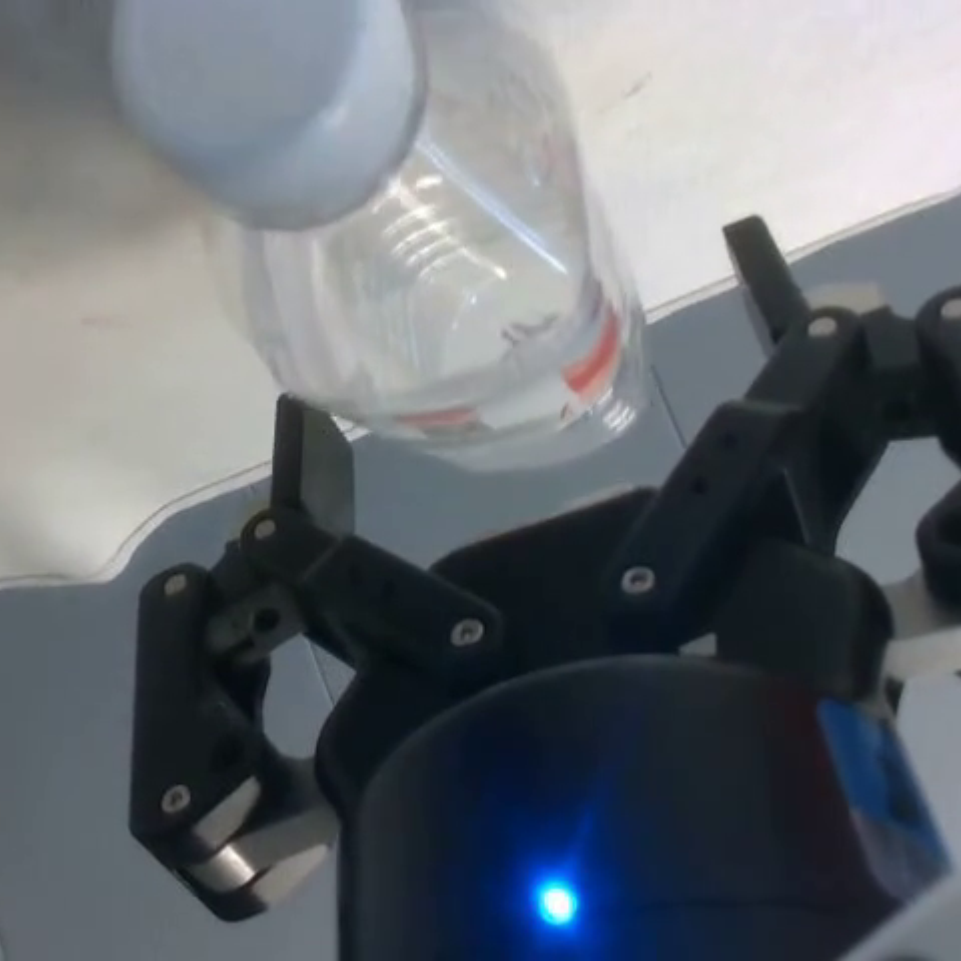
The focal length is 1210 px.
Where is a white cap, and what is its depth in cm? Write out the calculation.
Position in the image: (281, 105)
Edge pixels: (129, 115), (419, 115)
Apparent size = 419 − 129 = 290 px
Real size ≈ 3.3 cm
Distance from the camera = focal length × real size ÷ apparent size = 1210 × 3.3 ÷ 290 = 13.8 cm
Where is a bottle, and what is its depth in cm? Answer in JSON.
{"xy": [459, 315], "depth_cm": 18.2}
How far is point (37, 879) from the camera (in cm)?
117.6
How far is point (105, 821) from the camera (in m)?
1.172
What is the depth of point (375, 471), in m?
1.159
